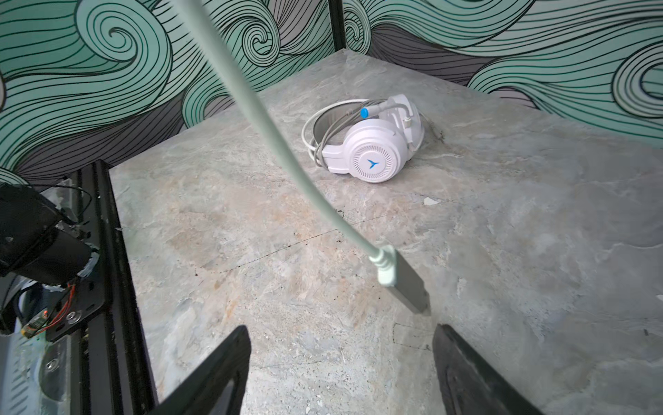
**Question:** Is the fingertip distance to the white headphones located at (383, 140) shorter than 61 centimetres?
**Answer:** yes

